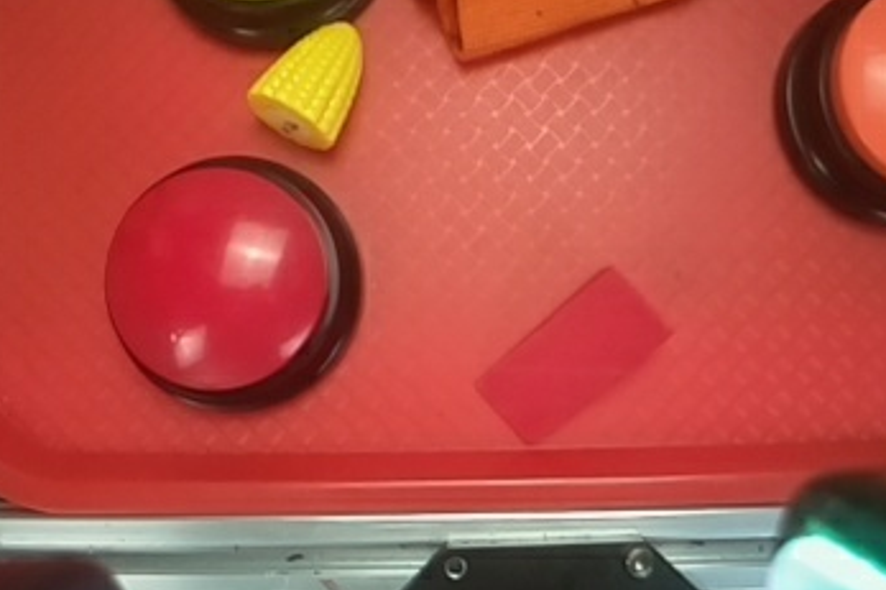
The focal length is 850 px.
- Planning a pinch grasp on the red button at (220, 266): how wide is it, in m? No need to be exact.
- approx. 0.07 m
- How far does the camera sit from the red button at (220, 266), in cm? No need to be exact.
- approx. 26 cm
